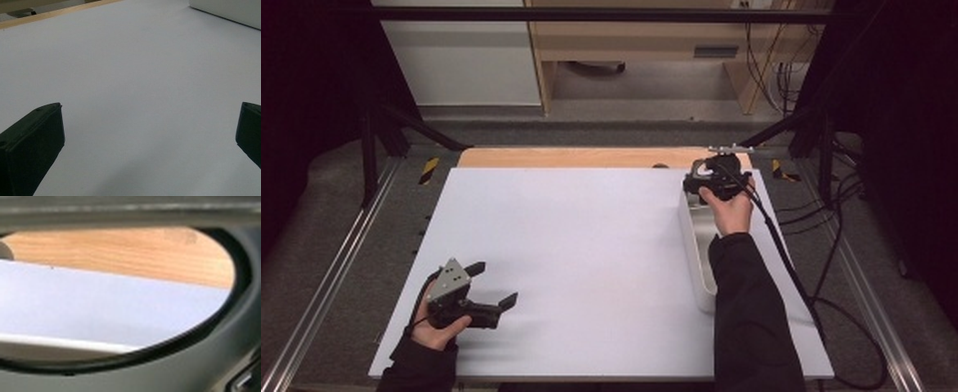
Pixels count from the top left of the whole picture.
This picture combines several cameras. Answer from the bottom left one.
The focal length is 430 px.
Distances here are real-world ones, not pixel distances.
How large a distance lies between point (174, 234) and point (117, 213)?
0.981 feet

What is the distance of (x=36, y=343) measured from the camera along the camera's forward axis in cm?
13.2

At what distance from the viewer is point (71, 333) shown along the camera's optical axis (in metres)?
0.25

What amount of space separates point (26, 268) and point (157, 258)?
3.71 inches

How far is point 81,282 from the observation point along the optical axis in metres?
0.27

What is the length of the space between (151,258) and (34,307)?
0.321 feet

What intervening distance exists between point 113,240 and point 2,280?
9.4cm

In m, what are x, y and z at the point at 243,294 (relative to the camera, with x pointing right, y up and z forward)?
(0.015, 0.000, 0.064)

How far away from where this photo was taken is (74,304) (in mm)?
262

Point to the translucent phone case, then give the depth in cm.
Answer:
[52,343], 13.3 cm

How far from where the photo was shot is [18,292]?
0.26 meters

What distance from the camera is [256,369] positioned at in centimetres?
8.2

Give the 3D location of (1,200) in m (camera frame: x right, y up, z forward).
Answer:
(-0.012, 0.009, 0.040)

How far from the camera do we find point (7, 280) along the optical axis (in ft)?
0.86

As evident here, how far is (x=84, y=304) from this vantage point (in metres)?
0.26
